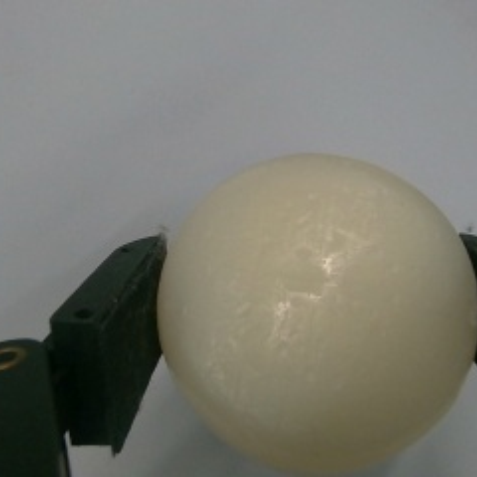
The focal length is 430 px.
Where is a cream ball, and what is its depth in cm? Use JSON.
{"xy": [320, 303], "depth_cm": 7.2}
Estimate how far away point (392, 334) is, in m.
0.071
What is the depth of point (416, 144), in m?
0.178
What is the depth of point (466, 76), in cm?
19.5
